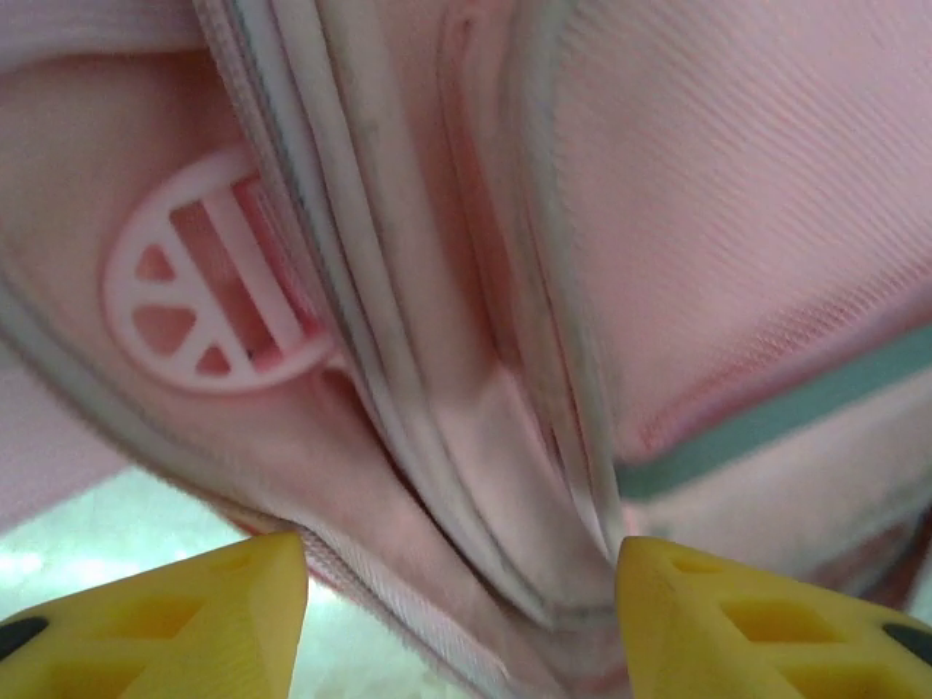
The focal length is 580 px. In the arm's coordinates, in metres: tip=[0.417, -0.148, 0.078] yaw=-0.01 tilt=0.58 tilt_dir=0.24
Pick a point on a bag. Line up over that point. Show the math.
Bag: at (471, 291)
Where the gripper would land: (402, 502)
Offset right in the picture ≈ 0.012 m
Offset up in the picture ≈ 0.041 m
Picture right, in the arm's axes = (cos(yaw), sin(yaw)) = (cos(-0.01), sin(-0.01)) = (1.000, -0.010)
Picture up, in the arm's axes = (-sin(yaw), cos(yaw)) = (0.010, 1.000)
Move = offset right × picture right + offset up × picture up = 0.012 × (1.000, -0.010) + 0.041 × (0.010, 1.000) = (0.012, 0.041) m
New position = tip + move = (0.417, -0.148) + (0.012, 0.041) = (0.429, -0.107) m
Length of the move = √(0.012² + 0.041²) = 0.043 m
Lined up to begin with (within 0.02 m)? 0.043 ≥ 0.02, so no
